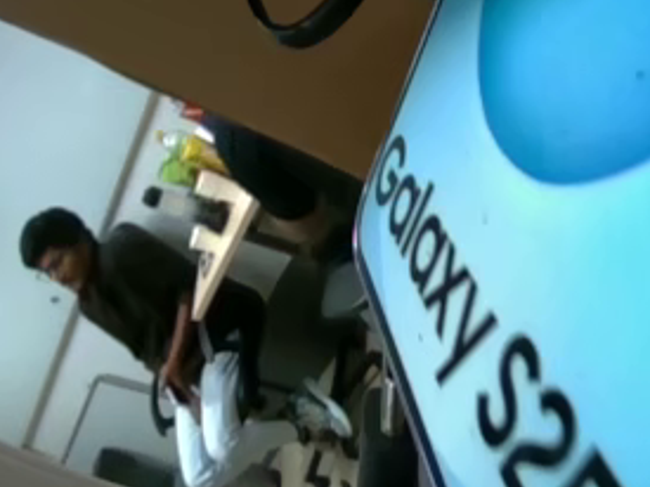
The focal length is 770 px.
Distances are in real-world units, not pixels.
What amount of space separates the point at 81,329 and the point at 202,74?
2.53m

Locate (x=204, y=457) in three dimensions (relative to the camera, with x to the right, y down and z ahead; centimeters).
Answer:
(-37.5, 67.8, 245.6)

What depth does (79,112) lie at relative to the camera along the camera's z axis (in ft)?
9.08

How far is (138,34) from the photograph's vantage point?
743 mm

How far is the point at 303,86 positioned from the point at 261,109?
5.0 cm

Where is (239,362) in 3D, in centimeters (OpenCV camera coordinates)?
(-26.0, 37.4, 242.7)

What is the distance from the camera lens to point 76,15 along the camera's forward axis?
0.73m

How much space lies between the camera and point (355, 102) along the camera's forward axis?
783 millimetres

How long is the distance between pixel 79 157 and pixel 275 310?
0.97 meters

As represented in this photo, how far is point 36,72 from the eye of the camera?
271.3 cm

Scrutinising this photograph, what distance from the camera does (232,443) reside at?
7.994ft

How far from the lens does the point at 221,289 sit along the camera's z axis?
8.059ft

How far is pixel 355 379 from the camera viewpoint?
99.45 inches

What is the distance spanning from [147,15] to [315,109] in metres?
0.18

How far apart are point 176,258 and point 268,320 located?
35.3 cm

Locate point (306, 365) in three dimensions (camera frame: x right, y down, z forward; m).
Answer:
(-0.055, 0.395, 2.499)

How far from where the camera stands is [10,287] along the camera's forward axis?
120.02 inches

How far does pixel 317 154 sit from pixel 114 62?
21.9 cm
